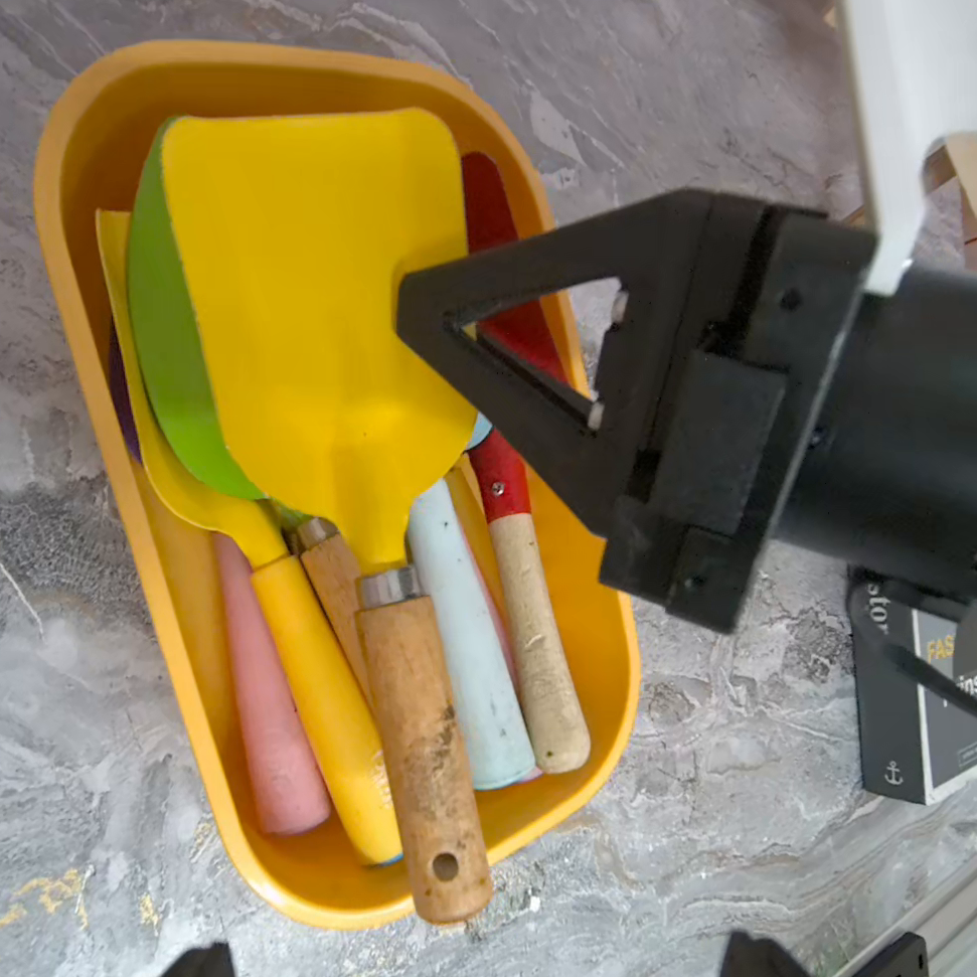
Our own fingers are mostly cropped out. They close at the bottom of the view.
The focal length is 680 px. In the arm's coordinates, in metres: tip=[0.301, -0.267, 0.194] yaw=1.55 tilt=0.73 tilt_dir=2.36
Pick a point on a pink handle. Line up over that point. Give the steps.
Pink handle: pixel (268, 719)
Spot straight below the gripper: (238, 765)
Error right in the picture ~ 0.008 m
Error up in the picture ~ 0.014 m
Picture right, in the arm's axes = (cos(yaw), sin(yaw)) = (cos(1.55), sin(1.55)) = (0.021, 1.000)
Picture up, in the arm's axes = (-sin(yaw), cos(yaw)) = (-1.000, 0.021)
Move = error right * picture right + error up * picture up = 0.008 * (0.021, 1.000) + 0.014 * (-1.000, 0.021) = (-0.014, 0.008) m
New position = tip + move = (0.301, -0.267) + (-0.014, 0.008) = (0.287, -0.259) m
Distance to move = sqrt((-0.014)**2 + 0.008**2) = 0.016 m
Already lined up (within 0.02 m)? 0.016 < 0.02, so yes
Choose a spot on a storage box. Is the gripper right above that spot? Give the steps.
Storage box: pixel (308, 893)
Spot straight below the gripper: (238, 765)
Error right in the picture ~ 0.014 m
Error up in the picture ~ -0.032 m
Picture right, in the arm's axes = (cos(yaw), sin(yaw)) = (cos(1.55), sin(1.55)) = (0.021, 1.000)
Picture up, in the arm's axes = (-sin(yaw), cos(yaw)) = (-1.000, 0.021)
Move = error right * picture right + error up * picture up = 0.014 * (0.021, 1.000) + (-0.032) * (-1.000, 0.021) = (0.032, 0.013) m
New position = tip + move = (0.301, -0.267) + (0.032, 0.013) = (0.333, -0.254) m
Distance to move = sqrt(0.032**2 + 0.013**2) = 0.035 m
Lined up (within 0.02 m)? 0.035 >= 0.02, so no
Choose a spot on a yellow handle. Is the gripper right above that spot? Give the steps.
Yellow handle: pixel (326, 687)
Spot straight below the gripper: (238, 765)
Error right in the picture ~ 0.021 m
Error up in the picture ~ 0.024 m
Picture right, in the arm's axes = (cos(yaw), sin(yaw)) = (cos(1.55), sin(1.55)) = (0.021, 1.000)
Picture up, in the arm's axes = (-sin(yaw), cos(yaw)) = (-1.000, 0.021)
Move = error right * picture right + error up * picture up = 0.021 * (0.021, 1.000) + 0.024 * (-1.000, 0.021) = (-0.024, 0.022) m
New position = tip + move = (0.301, -0.267) + (-0.024, 0.022) = (0.277, -0.245) m
Distance to move = sqrt((-0.024)**2 + 0.022**2) = 0.033 m
Lined up (within 0.02 m)? 0.033 >= 0.02, so no
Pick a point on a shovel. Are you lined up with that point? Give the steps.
Shovel: pixel (366, 468)
Spot straight below the gripper: (238, 765)
Error right in the picture ~ 0.011 m
Error up in the picture ~ 0.079 m
Picture right, in the arm's axes = (cos(yaw), sin(yaw)) = (cos(1.55), sin(1.55)) = (0.021, 1.000)
Picture up, in the arm's axes = (-sin(yaw), cos(yaw)) = (-1.000, 0.021)
Move = error right * picture right + error up * picture up = 0.011 * (0.021, 1.000) + 0.079 * (-1.000, 0.021) = (-0.079, 0.013) m
New position = tip + move = (0.301, -0.267) + (-0.079, 0.013) = (0.222, -0.254) m
Distance to move = sqrt((-0.079)**2 + 0.013**2) = 0.080 m
Lined up (within 0.02 m)? 0.080 >= 0.02, so no
